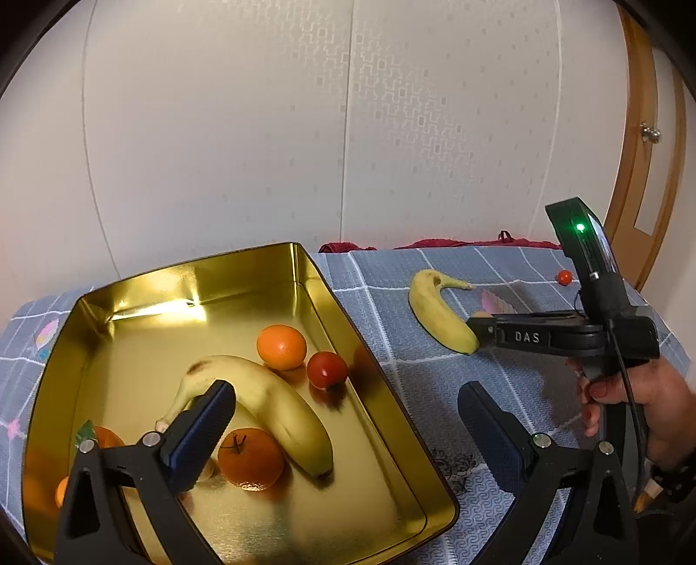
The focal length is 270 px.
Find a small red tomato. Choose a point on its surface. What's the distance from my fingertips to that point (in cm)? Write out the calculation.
Where the fingertips would meet: at (345, 372), depth ≈ 13.1 cm
Small red tomato: at (327, 369), depth ≈ 18.1 cm
Forward = object depth - fingertip depth = 18.1 - 13.1 = 5.0 cm
Right of the fingertips ≈ -1.2 cm
Down from the fingertips ≈ 1.2 cm
Distance = √(forward² + right² + down²) = √(5.0² + (-1.2)² + 1.2²) = 5.3 cm
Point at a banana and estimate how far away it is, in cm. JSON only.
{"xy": [272, 401], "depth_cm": 14.9}
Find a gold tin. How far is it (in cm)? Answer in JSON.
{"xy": [126, 344], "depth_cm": 20.5}
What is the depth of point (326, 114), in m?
0.27
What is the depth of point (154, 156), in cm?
24.7
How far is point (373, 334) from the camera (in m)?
0.24
